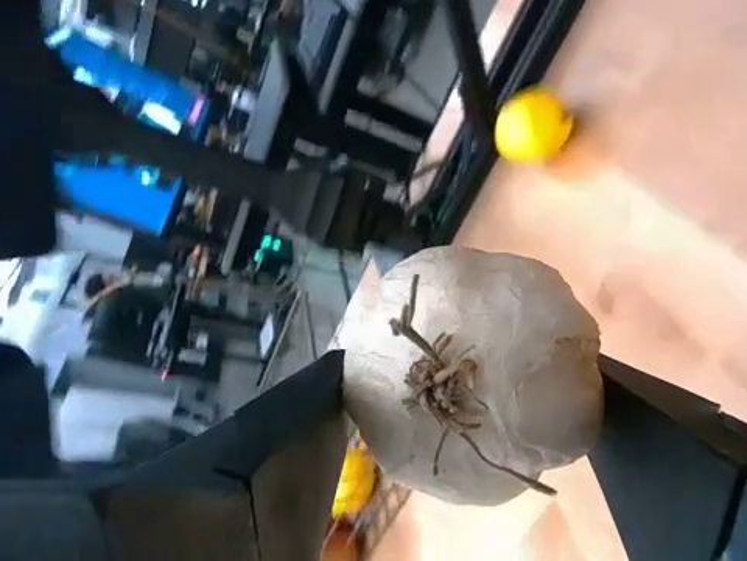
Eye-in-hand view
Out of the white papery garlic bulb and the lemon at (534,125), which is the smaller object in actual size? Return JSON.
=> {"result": "white papery garlic bulb"}
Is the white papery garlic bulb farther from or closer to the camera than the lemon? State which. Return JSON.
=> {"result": "closer"}
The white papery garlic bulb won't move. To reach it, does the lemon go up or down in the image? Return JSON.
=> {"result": "down"}
